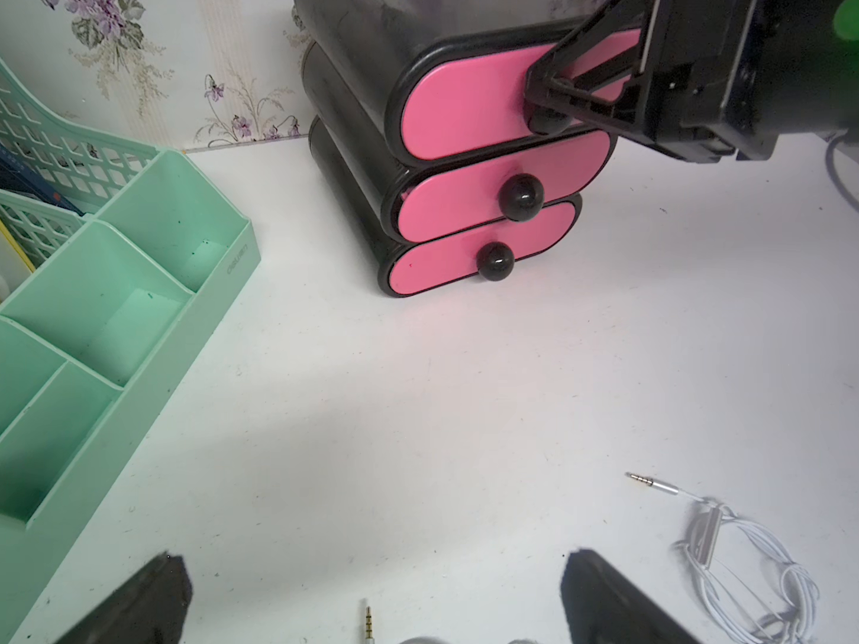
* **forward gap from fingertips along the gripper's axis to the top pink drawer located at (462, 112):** 7.7 inches.
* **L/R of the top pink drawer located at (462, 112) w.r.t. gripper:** Right.
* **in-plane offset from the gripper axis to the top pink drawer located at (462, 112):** 1.9 inches right; 3.8 inches up.
